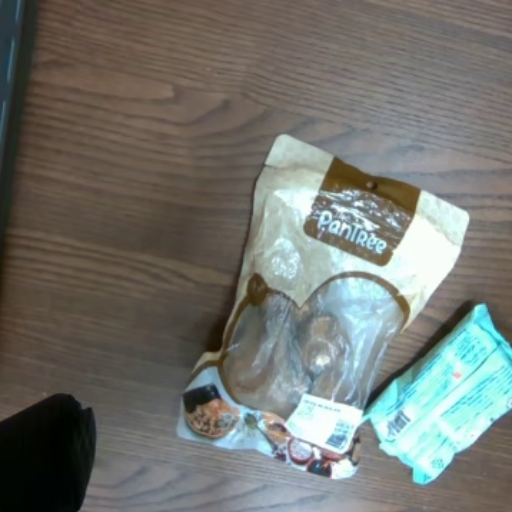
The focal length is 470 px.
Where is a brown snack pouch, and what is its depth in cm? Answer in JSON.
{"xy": [355, 236], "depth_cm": 33.3}
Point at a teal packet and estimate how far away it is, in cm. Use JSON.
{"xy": [459, 388], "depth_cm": 34.1}
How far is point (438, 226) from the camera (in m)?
0.342
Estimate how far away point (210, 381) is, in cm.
32.6
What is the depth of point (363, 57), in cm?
34.0
